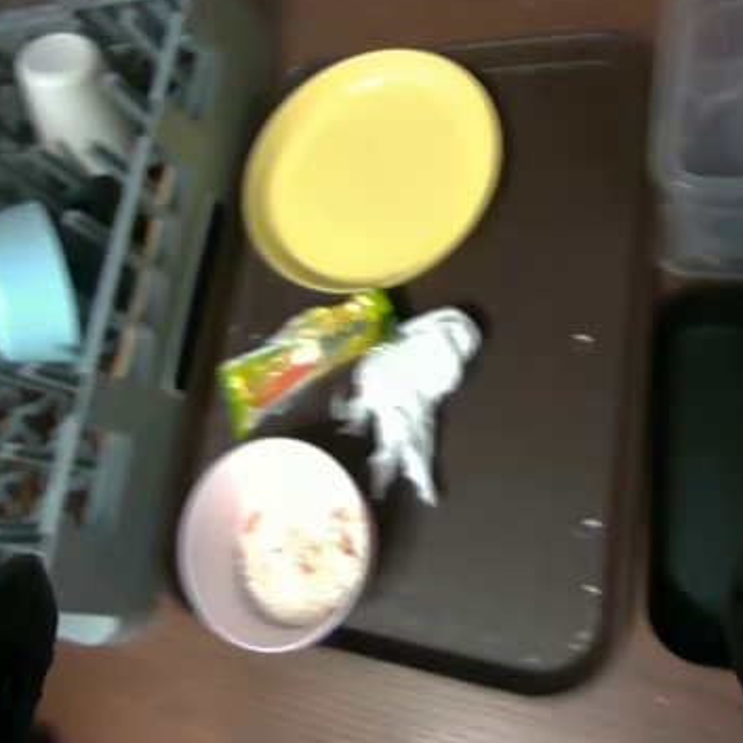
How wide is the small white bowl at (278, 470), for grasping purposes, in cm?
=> Around 11.7cm.
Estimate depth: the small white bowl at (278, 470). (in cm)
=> Around 42.9cm.
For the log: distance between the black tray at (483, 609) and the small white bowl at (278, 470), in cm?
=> Around 14.8cm.
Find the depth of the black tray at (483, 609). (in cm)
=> Around 38.6cm.
